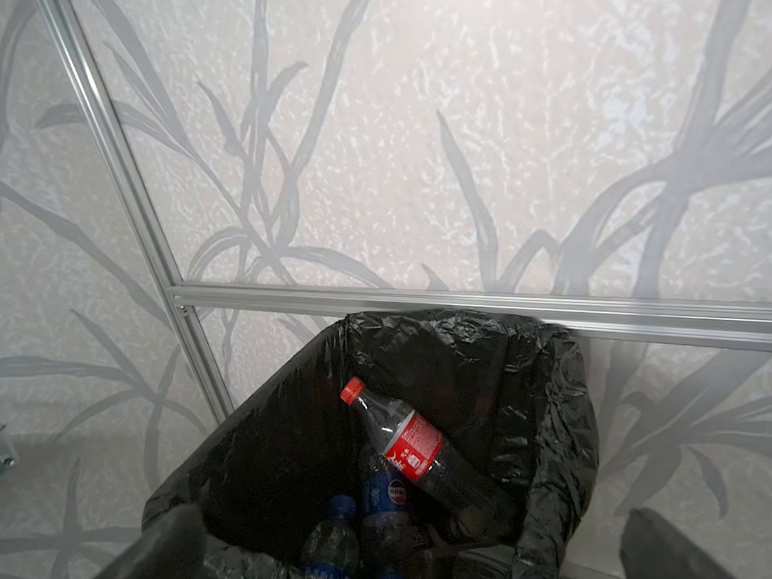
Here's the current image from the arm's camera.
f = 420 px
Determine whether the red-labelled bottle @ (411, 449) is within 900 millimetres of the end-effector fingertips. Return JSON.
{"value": true}
